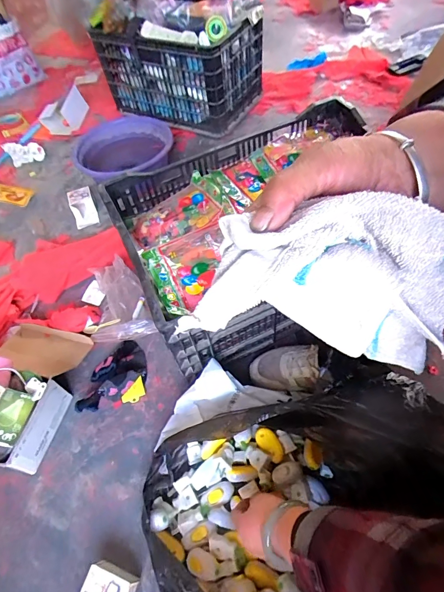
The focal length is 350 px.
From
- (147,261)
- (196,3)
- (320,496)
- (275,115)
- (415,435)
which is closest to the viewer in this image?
(415,435)

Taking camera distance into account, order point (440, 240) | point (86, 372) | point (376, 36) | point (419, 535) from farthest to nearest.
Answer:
point (376, 36), point (86, 372), point (419, 535), point (440, 240)

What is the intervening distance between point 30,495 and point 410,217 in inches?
28.83

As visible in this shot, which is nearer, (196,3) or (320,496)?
(320,496)

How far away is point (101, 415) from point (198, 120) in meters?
0.997

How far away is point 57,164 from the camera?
50.25 inches

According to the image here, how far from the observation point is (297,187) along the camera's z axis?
19.0 centimetres

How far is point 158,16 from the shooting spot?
1.059 meters

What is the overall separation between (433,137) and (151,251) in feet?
1.707

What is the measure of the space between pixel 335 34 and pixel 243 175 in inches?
48.11

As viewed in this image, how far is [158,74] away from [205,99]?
0.180m

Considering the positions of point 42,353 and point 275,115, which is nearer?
point 42,353

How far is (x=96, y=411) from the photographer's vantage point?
69.0 cm

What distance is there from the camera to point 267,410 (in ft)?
1.629

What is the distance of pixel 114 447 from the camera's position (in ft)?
2.126

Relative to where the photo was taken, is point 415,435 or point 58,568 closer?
point 415,435

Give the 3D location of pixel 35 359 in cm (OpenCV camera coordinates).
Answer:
(-37.4, 12.8, 69.9)

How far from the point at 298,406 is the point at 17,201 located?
110.7 cm

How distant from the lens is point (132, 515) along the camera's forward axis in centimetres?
57.8

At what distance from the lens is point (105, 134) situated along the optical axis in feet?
3.756

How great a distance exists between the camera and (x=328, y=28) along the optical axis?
62.20 inches

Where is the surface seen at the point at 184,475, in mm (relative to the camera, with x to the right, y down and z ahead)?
(-63, 303, 585)

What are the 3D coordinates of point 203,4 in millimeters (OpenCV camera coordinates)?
(-53, -829, 997)
